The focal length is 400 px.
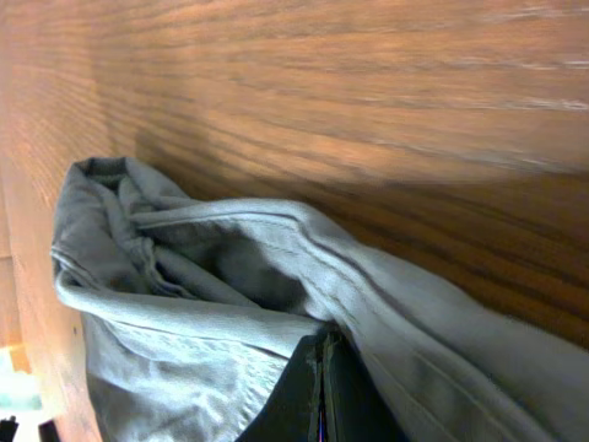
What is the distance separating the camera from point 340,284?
0.303 ft

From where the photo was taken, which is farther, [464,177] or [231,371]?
[231,371]

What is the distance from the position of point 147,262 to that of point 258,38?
9.0cm

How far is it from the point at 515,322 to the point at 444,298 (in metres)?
0.013

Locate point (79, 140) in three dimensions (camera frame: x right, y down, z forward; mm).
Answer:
(-158, -59, 304)

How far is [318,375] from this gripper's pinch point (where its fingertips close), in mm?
22

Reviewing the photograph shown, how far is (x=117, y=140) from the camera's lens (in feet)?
0.766

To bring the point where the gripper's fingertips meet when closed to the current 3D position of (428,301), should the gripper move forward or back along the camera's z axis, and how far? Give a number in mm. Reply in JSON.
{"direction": "back", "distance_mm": 17}

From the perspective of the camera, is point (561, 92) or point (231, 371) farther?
point (231, 371)

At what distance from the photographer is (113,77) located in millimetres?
225

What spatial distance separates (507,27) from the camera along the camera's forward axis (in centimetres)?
6.3

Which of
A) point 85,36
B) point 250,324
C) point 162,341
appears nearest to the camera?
point 250,324

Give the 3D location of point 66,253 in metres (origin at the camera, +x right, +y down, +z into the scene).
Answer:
(-0.088, 0.013, 0.160)

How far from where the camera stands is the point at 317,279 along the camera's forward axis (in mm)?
99

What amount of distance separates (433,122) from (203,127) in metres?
0.098

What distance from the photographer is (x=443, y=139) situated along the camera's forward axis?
7.5 centimetres

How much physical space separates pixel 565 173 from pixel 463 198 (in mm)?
18

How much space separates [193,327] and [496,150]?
98 millimetres

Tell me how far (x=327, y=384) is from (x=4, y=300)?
3.626 feet

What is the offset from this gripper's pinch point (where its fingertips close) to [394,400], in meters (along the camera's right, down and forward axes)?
(0.014, 0.003, -0.012)

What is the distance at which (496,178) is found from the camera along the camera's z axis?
0.068 meters

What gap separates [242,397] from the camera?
5.11 inches

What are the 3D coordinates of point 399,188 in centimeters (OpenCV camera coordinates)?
(2.3, -0.7, 8.5)

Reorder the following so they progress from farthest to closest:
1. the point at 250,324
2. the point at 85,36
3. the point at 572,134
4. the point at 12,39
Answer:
the point at 12,39 > the point at 85,36 > the point at 250,324 > the point at 572,134

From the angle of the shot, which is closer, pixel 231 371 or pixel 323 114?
pixel 323 114

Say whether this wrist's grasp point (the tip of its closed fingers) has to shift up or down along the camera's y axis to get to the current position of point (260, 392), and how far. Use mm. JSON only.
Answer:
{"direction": "down", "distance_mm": 18}

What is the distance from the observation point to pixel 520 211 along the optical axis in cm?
6.5
